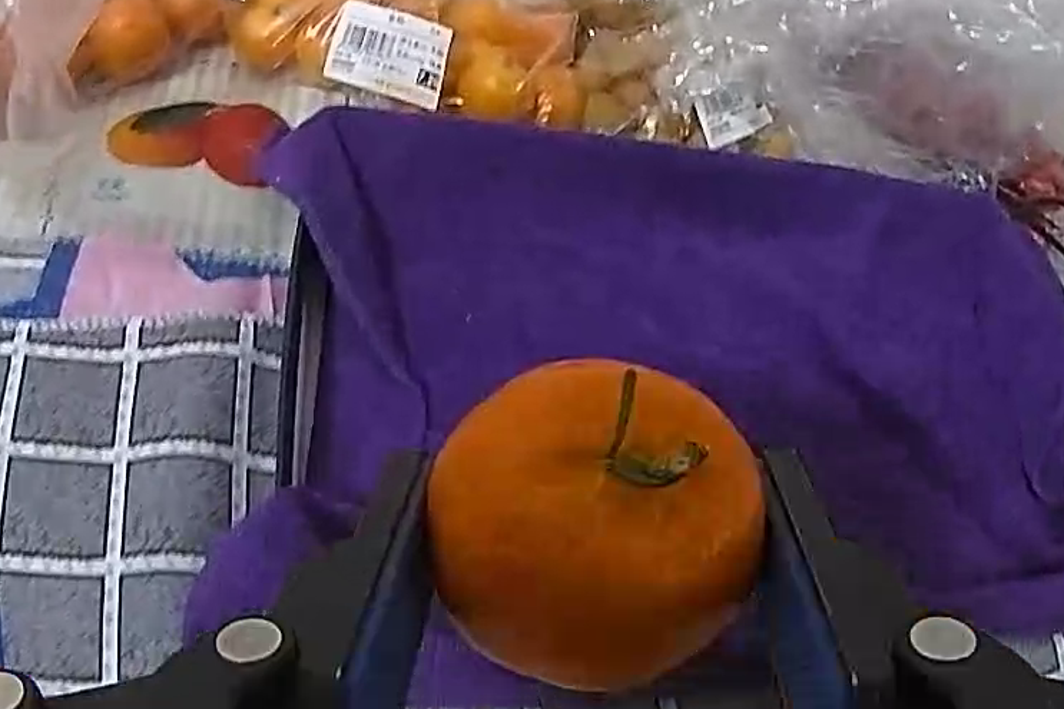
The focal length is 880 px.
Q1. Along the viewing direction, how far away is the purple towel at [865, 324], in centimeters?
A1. About 37.1 centimeters.

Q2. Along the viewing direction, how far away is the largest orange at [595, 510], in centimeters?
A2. About 9.3 centimeters.

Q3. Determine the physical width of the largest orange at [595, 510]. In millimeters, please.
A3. About 39 millimeters.

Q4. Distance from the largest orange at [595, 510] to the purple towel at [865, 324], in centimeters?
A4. About 30.3 centimeters.

